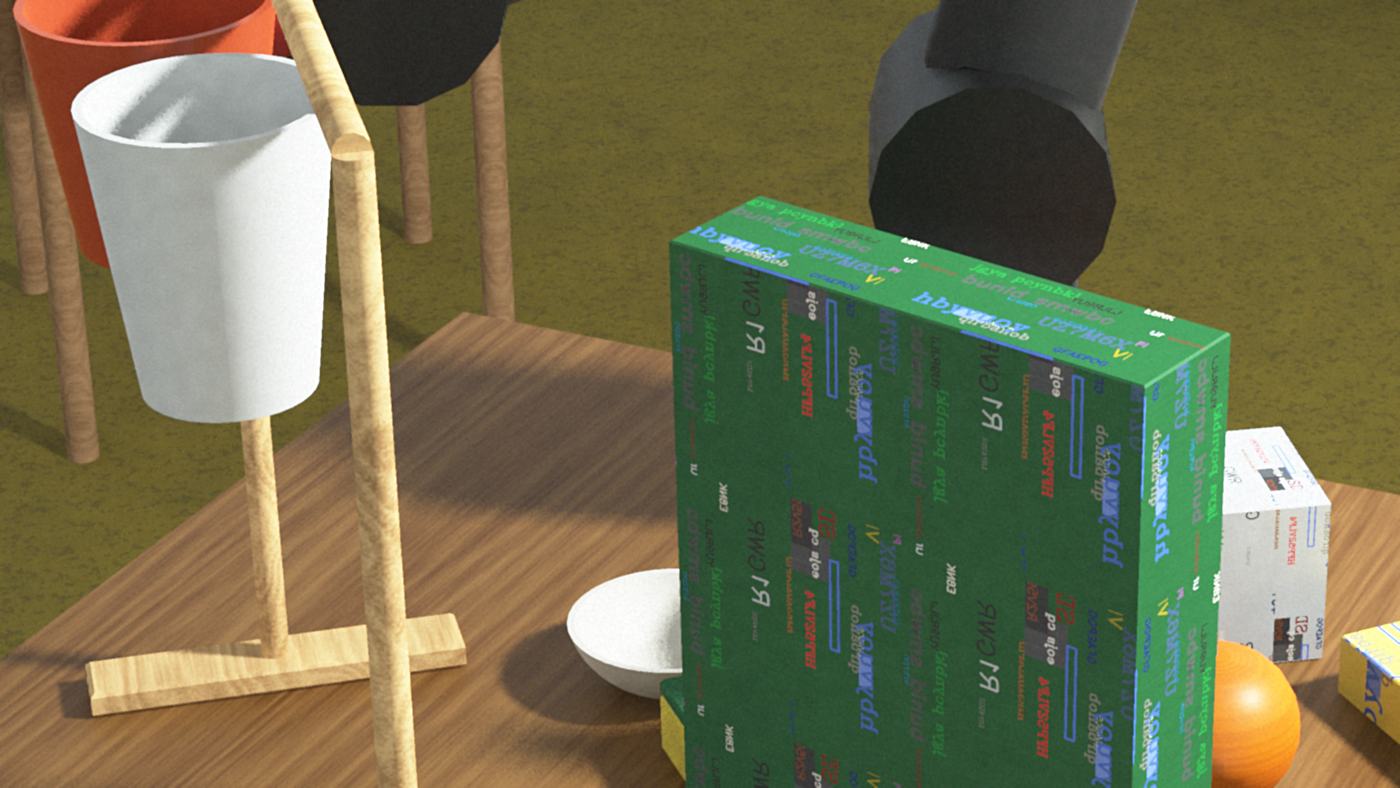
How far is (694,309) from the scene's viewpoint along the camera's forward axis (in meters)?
1.29

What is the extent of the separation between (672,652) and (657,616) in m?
0.02

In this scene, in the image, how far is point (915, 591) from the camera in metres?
1.27

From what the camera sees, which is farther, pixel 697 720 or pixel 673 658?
pixel 673 658

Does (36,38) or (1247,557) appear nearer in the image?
(36,38)

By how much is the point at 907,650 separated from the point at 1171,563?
11.3 cm

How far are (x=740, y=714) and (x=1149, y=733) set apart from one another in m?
0.18

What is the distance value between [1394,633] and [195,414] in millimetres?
599

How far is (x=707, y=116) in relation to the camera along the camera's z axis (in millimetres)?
3890

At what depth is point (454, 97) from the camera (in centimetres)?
395.9

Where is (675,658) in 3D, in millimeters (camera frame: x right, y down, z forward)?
(-11, 114, 1554)

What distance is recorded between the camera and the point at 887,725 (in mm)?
1303

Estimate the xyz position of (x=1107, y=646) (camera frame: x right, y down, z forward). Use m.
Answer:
(0.137, 0.085, 1.220)

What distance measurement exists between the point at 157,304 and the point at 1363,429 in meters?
2.21

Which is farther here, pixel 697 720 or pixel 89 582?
pixel 89 582

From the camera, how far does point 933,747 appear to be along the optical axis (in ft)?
4.24

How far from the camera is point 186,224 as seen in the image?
1084 millimetres

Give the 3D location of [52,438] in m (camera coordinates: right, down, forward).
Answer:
(-0.577, 0.040, 3.227)

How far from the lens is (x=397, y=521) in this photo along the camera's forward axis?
3.527 feet

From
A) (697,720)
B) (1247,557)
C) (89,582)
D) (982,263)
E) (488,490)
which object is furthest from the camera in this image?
(89,582)

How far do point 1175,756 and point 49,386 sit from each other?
220.8cm

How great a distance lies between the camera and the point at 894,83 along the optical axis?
5.248ft

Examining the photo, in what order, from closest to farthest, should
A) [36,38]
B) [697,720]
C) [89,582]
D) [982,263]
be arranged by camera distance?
[36,38] < [982,263] < [697,720] < [89,582]
